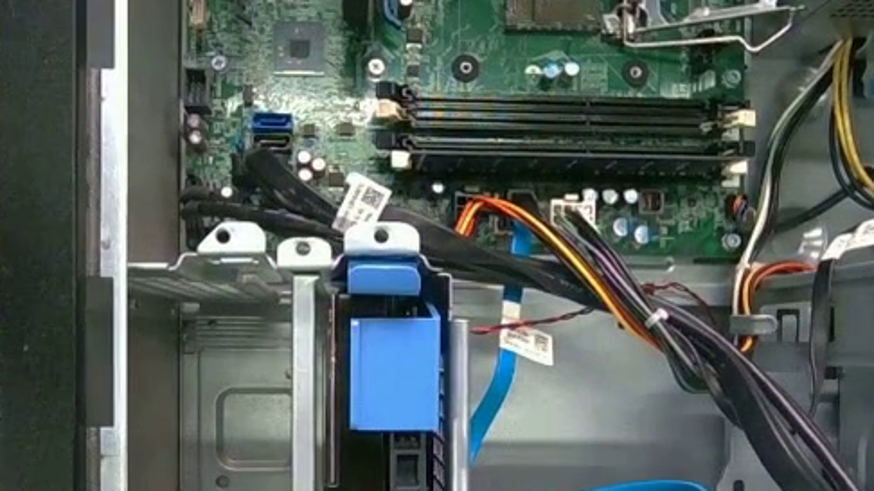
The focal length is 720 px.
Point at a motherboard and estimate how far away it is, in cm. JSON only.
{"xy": [428, 49], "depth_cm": 30.7}
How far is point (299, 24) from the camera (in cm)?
30.4
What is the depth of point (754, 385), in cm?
23.2
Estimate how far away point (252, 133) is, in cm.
30.0
